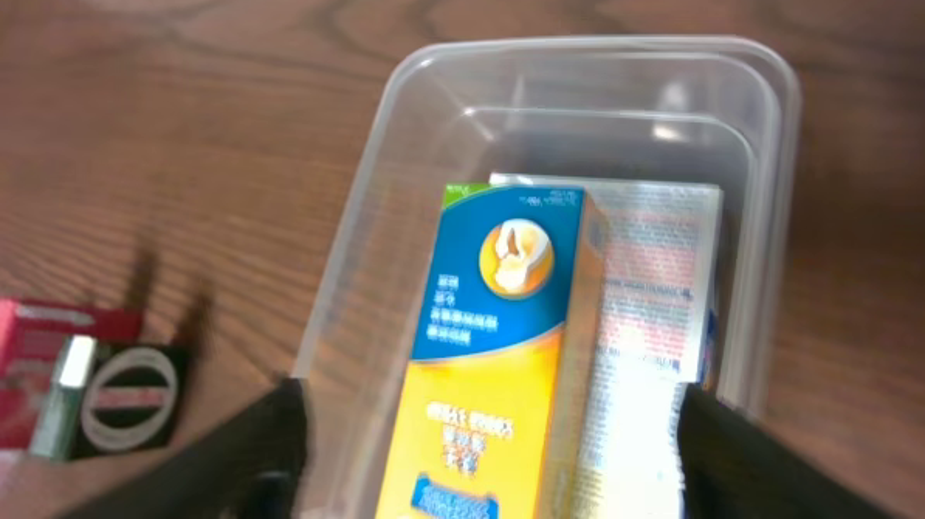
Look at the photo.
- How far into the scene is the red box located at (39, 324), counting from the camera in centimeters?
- Roughly 29.4cm from the viewpoint.
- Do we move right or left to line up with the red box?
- Left, no doubt.
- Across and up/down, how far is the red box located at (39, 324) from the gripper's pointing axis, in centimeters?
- Move the gripper 26.8cm to the left and 9.7cm down.
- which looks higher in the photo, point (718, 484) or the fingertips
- In the photo, the fingertips appear higher than point (718, 484).
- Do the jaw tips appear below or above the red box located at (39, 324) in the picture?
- In the picture, the jaw tips are below the red box located at (39, 324).
